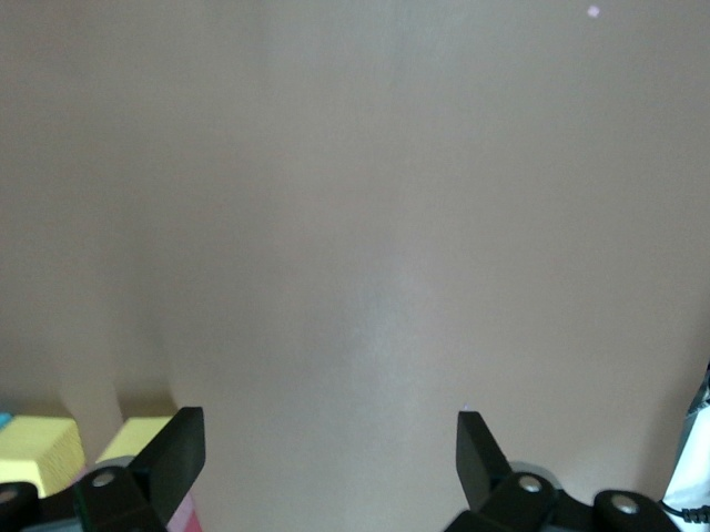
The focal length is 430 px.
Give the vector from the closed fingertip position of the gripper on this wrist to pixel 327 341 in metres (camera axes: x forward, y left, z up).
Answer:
(0.250, 0.019, -0.006)

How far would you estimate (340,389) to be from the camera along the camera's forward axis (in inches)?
17.05

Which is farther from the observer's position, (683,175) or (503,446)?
(503,446)

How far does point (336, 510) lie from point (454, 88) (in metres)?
0.457

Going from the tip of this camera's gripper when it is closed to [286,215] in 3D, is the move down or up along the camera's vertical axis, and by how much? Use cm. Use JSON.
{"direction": "up", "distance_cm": 11.0}

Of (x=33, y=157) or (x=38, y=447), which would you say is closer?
(x=33, y=157)

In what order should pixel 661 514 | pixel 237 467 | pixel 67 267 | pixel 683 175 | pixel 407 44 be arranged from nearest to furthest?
1. pixel 661 514
2. pixel 407 44
3. pixel 683 175
4. pixel 67 267
5. pixel 237 467

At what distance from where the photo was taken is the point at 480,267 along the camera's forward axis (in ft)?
1.261

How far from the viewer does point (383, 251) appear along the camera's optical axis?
0.381 metres

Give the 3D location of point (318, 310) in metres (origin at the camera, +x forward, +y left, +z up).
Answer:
(0.403, 0.037, -0.038)

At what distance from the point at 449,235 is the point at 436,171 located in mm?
57

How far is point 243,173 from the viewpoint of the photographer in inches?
14.22

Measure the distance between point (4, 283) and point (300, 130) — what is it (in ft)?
1.039

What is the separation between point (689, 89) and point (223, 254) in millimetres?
402

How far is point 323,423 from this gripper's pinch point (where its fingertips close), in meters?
0.302

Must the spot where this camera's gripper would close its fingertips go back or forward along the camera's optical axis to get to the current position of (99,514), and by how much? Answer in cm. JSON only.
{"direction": "back", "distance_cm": 7.6}

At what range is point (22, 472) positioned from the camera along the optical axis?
1.331 ft

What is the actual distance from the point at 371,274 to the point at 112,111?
0.253m

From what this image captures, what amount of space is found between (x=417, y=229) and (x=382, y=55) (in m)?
0.141

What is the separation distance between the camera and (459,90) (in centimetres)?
33.5

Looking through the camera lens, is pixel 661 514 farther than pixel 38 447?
No

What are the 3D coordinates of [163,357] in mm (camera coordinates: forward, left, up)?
(425, 193, -86)

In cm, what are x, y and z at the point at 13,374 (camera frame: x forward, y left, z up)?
(43.6, 35.3, -10.6)

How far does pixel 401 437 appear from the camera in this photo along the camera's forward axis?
45.2cm

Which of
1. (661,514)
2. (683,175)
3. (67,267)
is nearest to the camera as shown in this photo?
(661,514)

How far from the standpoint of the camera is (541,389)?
1.401 feet

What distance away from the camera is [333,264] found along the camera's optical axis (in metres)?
0.387
